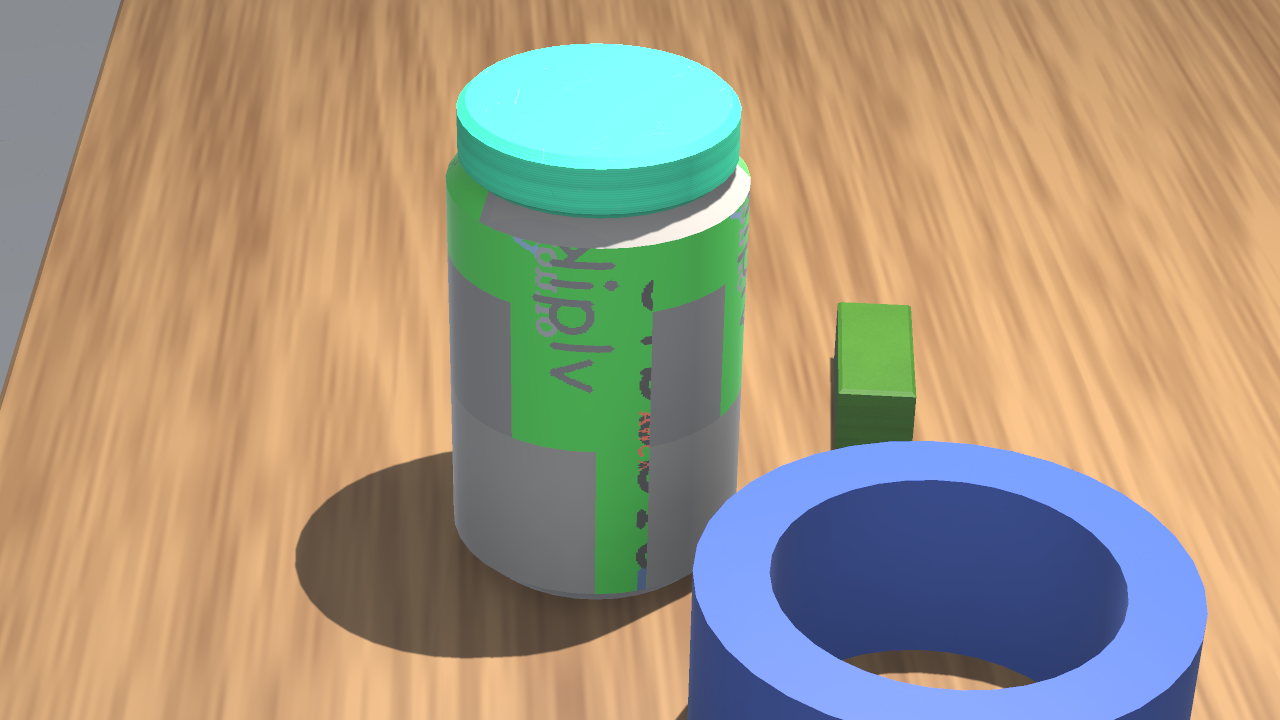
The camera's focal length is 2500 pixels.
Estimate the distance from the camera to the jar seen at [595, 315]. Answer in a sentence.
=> The camera is 55.7 cm from the jar seen at [595, 315].
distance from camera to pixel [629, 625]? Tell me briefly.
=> Depth: 59.6 cm.
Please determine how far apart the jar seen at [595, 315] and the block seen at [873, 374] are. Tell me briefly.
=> Straight line: 12.5 cm.
